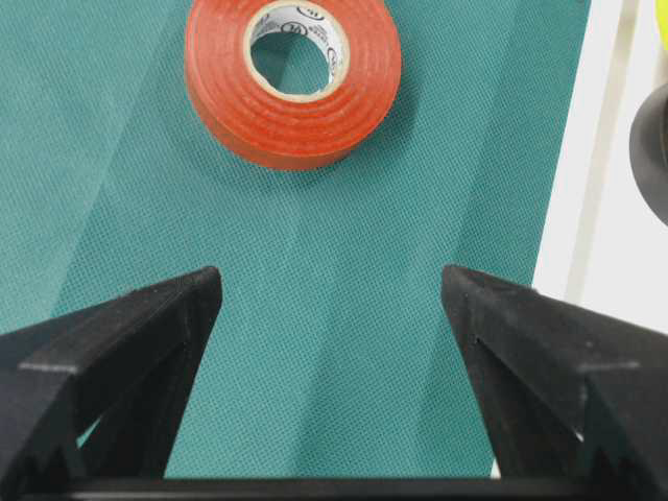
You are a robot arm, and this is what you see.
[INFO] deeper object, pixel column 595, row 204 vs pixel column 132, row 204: Pixel column 595, row 204
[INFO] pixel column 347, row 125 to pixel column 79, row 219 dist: 9.3 cm
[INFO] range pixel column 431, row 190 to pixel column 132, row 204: 10.6 cm
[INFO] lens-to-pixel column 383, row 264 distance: 24.1 cm
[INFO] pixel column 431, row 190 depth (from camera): 25.0 cm
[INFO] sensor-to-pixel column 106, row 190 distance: 22.3 cm
